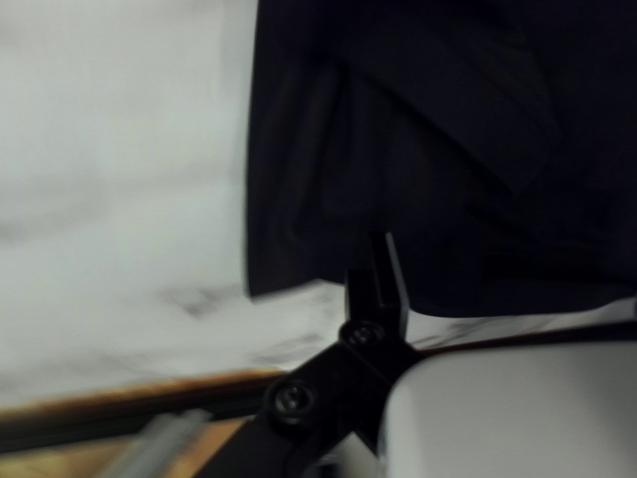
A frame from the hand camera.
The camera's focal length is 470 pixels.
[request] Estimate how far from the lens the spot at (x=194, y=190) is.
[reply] around 20.9 cm
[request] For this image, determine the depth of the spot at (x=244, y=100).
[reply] around 18.7 cm
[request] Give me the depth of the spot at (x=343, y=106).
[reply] around 19.9 cm
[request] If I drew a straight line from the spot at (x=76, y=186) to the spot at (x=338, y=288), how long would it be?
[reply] around 14.9 cm
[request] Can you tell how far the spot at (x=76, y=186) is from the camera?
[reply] around 19.4 cm
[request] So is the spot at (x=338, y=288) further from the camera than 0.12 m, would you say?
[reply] yes
